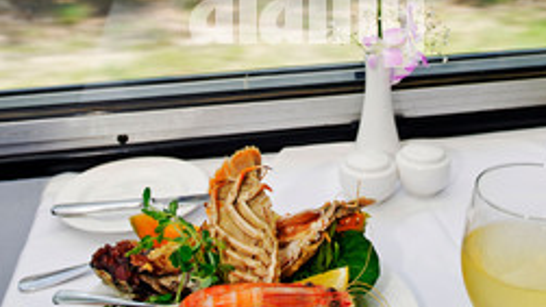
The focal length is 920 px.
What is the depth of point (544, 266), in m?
0.542
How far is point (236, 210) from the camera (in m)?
0.704
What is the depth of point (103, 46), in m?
1.075
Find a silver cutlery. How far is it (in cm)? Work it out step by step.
Pixel: (125, 205)
Opposite edges: (51, 212), (207, 199)
Span in the image = sqrt((207 - 51)^2 + (212 - 199)^2) = 157 px
Actual span: about 14.2 cm
Distance = focal length * actual span / span in the image = 920 * 14.2 / 157 = 83.2 cm
